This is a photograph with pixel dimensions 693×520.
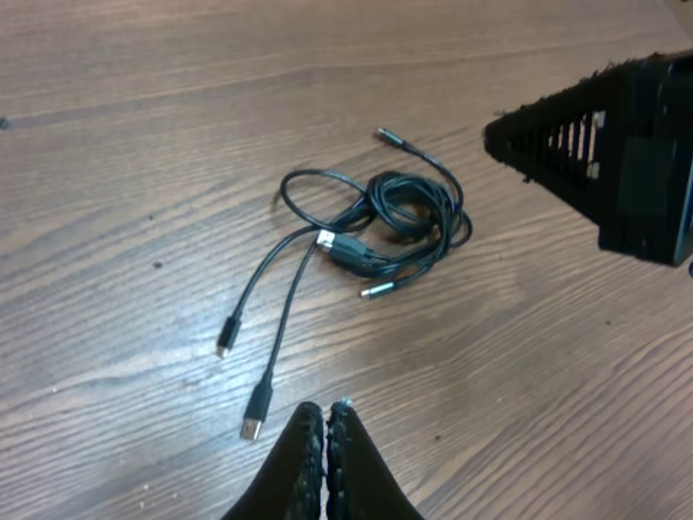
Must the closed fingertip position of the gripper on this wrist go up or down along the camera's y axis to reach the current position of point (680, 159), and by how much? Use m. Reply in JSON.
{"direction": "up", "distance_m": 0.068}

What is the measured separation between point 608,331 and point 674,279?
0.432ft

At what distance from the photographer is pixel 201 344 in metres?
0.345

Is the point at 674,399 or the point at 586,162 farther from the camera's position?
the point at 674,399

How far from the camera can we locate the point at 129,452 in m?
0.305

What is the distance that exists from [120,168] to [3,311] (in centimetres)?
13.6

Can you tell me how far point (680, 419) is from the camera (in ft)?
1.539

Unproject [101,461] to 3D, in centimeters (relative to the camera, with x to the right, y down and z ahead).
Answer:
(-16.0, 13.1, 29.9)

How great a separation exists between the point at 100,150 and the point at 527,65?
50.2cm

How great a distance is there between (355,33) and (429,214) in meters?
0.224

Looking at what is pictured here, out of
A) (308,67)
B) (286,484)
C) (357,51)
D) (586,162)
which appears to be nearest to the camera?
(286,484)

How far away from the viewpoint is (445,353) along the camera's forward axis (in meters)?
0.409

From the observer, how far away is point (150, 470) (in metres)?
0.306

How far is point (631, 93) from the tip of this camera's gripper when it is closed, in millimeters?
166

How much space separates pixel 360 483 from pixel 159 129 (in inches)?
15.61

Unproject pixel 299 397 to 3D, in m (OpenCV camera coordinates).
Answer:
(-0.036, 0.105, 0.355)

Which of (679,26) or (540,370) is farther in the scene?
(679,26)

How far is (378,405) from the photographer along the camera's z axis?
374mm

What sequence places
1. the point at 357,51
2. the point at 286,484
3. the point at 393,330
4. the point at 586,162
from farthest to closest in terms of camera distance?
the point at 357,51 → the point at 393,330 → the point at 586,162 → the point at 286,484

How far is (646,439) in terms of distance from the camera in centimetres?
44.6

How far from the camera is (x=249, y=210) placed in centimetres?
39.6

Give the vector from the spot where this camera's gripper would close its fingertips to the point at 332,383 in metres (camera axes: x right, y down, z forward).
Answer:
(-0.007, 0.063, 0.272)

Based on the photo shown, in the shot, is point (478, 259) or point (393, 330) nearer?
point (393, 330)

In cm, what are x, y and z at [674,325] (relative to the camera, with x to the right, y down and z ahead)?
(35.3, 7.1, 51.1)

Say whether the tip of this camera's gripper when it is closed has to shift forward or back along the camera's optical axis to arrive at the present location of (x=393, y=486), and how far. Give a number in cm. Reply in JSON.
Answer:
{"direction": "back", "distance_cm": 3.3}

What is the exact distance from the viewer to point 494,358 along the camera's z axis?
42.4cm

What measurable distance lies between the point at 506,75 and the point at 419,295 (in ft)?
1.045
